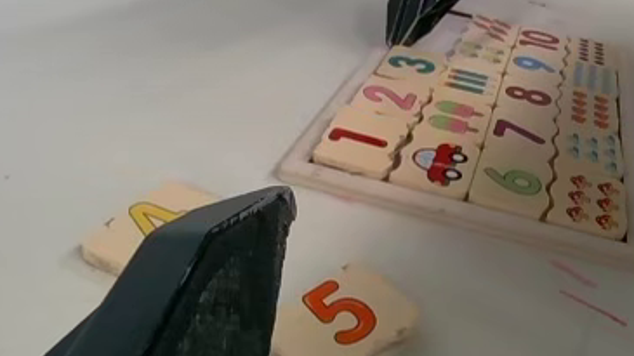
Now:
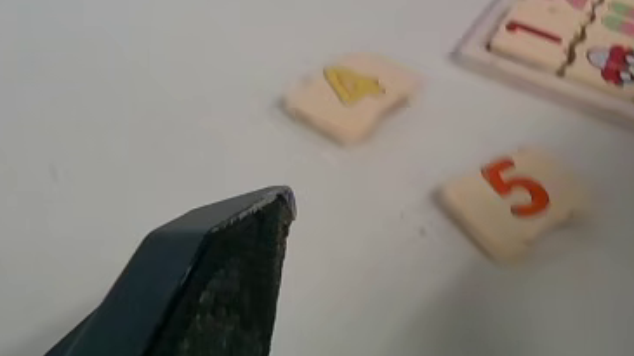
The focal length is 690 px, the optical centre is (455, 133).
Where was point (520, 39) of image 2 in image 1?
[344, 147]
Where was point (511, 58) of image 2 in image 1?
[334, 168]
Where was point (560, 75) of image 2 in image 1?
[384, 180]
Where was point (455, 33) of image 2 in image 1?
[278, 150]
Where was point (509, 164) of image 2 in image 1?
[333, 286]
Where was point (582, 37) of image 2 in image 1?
[409, 139]
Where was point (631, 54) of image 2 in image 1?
[458, 151]
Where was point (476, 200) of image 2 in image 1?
[298, 332]
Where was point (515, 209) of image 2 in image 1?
[339, 336]
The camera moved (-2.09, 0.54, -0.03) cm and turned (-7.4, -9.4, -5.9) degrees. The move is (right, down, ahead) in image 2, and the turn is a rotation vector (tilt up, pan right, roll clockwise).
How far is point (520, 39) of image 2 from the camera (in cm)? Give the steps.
Same point in image 1: (344, 147)
Lens distortion: small
Without the rotation = (344, 147) rotated by (7.4, 9.4, 5.9) degrees = (462, 52)
Disparity in x = 462 − 520 = -58 px
Pixels from centre = 462 − 455 = 7 px
Depth = (focal length × move right − pixels from centre × move ahead) ÷ disparity = (690 × (-2.09) − 7 × (-0.03)) ÷ (-58) = (-1442.1 − (-0.21)) ÷ (-58) = -1441.89 ÷ (-58) = 24.9 cm
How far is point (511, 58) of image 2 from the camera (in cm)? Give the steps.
Same point in image 1: (334, 168)
Lens distortion: small
Without the rotation = (334, 168) rotated by (7.4, 9.4, 5.9) degrees = (450, 72)
Disparity in x = 450 − 511 = -61 px
Pixels from centre = 450 − 455 = -5 px
Depth = (focal length × move right − pixels from centre × move ahead) ÷ disparity = (690 × (-2.09) − (-5) × (-0.03)) ÷ (-61) = (-1442.1 − 0.15) ÷ (-61) = -1442.25 ÷ (-61) = 23.6 cm
